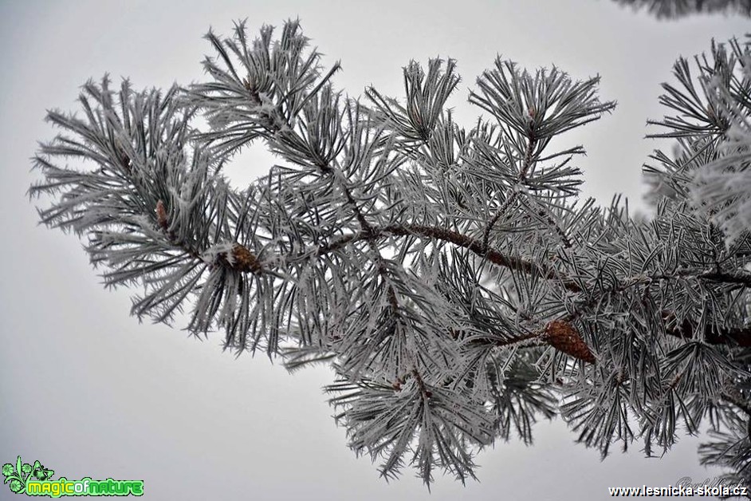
Question: Is it the spot at pixel (591,89) or the spot at pixel (110,177) that's farther from the camera?
Answer: spot at pixel (591,89)

Question: How far off is the spot at pixel (308,212) from whoever took this picture in millimetres? Number only.
Answer: 546

Question: Checking: how far is the small pine cone @ (568,341) from my camera right now in millimetres? Number only.
Answer: 655

Question: what depth is the brown branch @ (484,251) at
(Unit: millimetres) Number only.
Answer: 621

Question: Give me the depth of the spot at pixel (712,237). (Unit: millimetres) Number only.
Answer: 645

Question: What's the distance between the brown branch @ (484,251) and the small pine cone @ (568,341) in millimetres? Number only.
Answer: 96

